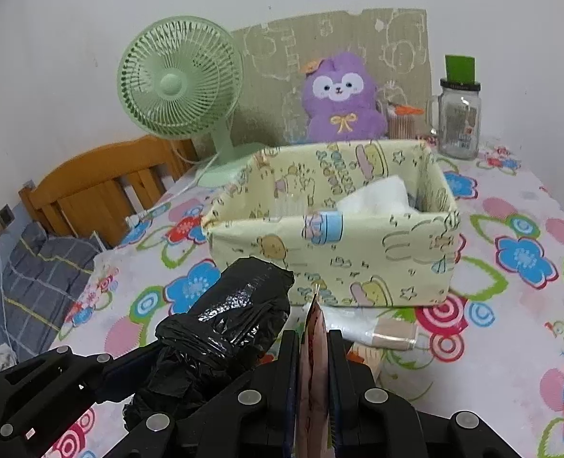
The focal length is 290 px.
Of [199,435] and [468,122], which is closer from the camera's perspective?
[199,435]

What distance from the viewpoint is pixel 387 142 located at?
295 mm

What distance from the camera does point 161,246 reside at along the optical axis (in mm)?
414

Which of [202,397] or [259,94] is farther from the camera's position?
[259,94]

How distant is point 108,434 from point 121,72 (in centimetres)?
49.8

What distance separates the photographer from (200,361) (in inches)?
4.30

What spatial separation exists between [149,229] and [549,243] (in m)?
0.591

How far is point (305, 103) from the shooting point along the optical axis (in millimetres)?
516

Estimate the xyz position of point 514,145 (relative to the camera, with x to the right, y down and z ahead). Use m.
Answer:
(0.519, -0.213, 0.499)

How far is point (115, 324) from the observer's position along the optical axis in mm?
302

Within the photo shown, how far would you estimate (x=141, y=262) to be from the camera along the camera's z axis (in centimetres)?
39.4

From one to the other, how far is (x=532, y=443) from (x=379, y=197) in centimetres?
24.4

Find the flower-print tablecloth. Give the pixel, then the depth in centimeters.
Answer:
(550, 320), 17.1 centimeters

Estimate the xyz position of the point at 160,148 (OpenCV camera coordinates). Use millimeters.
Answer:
(-308, -208, 683)

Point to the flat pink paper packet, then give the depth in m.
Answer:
(313,397), 0.094 m

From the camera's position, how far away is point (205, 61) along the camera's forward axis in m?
0.378

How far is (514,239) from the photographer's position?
0.859 ft

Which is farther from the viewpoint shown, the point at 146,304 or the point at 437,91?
the point at 437,91

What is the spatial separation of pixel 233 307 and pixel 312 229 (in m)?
0.089
